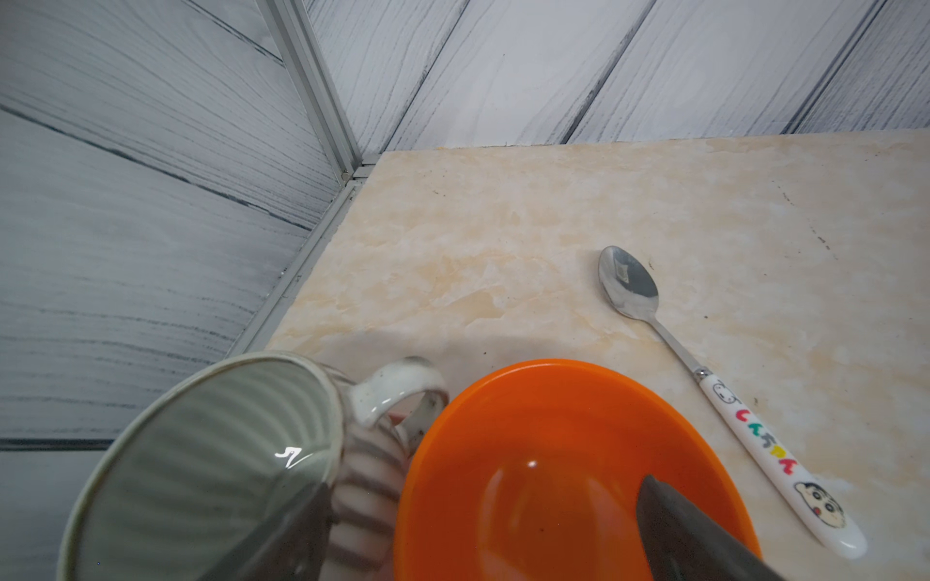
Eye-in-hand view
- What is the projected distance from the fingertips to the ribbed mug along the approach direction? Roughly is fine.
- approximately 3 centimetres
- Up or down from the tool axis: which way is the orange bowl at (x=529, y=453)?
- down
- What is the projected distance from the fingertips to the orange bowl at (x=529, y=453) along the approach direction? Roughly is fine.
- approximately 5 centimetres
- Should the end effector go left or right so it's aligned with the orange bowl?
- right
